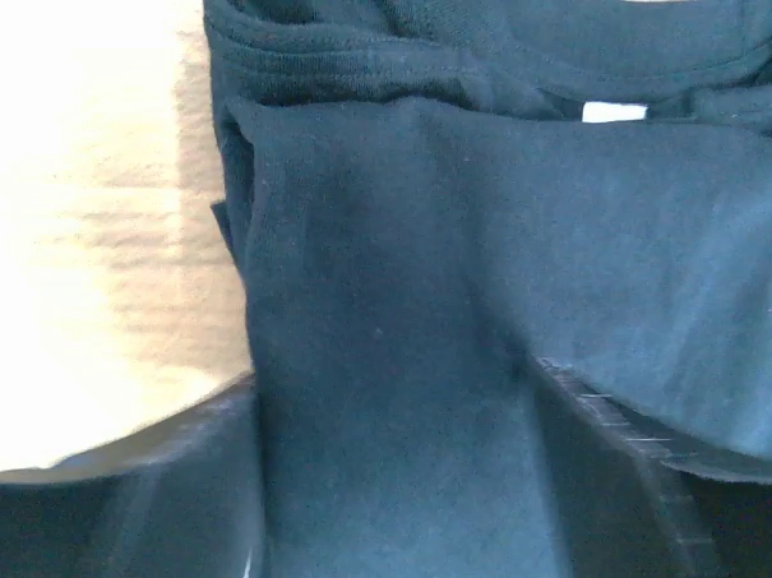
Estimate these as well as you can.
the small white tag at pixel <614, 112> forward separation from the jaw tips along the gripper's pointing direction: 6.3 cm.
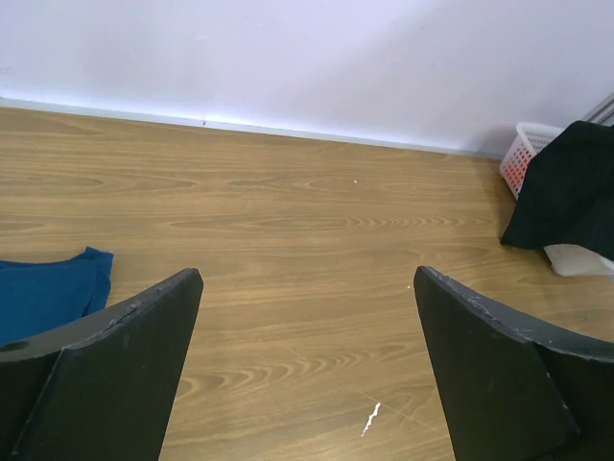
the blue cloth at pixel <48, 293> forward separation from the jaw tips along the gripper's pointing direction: 11.6 cm.
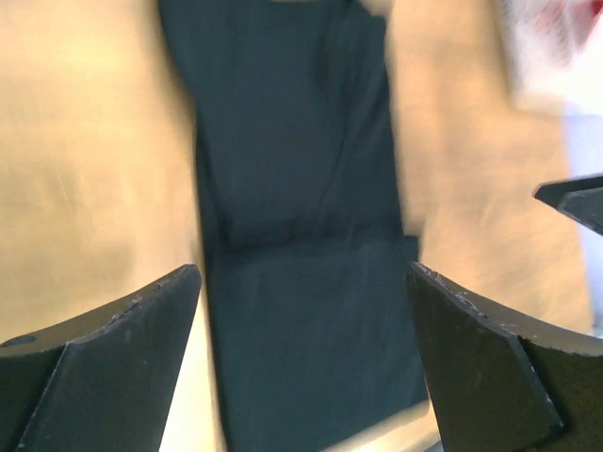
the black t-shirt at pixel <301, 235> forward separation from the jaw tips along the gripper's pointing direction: 10.4 cm.
